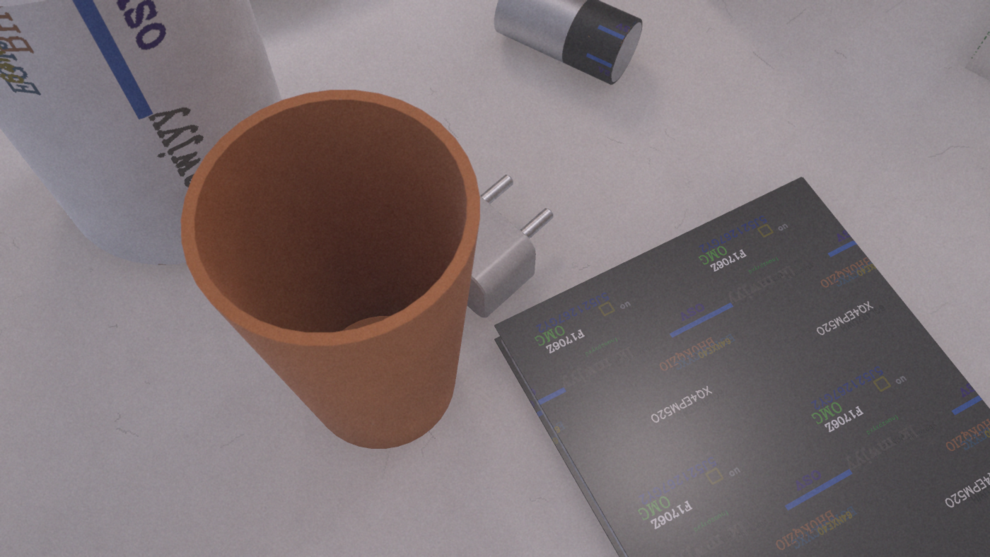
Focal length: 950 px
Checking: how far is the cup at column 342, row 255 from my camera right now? 28.1 centimeters
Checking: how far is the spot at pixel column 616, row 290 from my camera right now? 30.8 centimeters
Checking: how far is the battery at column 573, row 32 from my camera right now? 34.5 centimeters
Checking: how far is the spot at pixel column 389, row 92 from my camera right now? 36.1 centimeters
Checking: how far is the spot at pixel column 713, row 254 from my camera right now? 31.4 centimeters
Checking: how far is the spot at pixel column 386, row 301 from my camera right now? 30.6 centimeters
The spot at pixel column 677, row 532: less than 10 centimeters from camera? no
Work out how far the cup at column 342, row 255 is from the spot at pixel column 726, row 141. 15.4 centimeters
